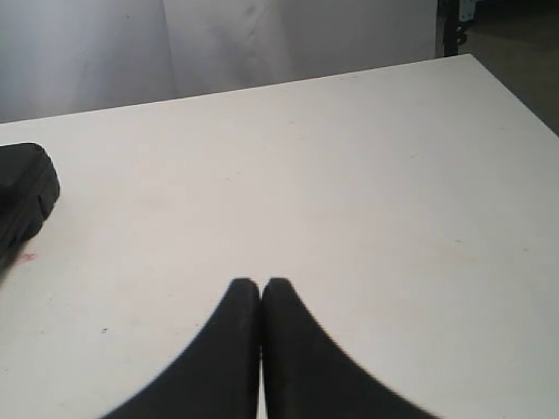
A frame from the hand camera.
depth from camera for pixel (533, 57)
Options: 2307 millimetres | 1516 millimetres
2307 millimetres

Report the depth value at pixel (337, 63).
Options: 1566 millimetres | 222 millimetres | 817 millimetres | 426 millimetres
817 millimetres

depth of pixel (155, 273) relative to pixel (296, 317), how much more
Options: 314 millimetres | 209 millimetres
314 millimetres

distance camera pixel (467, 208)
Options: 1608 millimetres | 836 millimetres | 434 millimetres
434 millimetres

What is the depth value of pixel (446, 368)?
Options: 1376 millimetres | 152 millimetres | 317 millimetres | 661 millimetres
317 millimetres

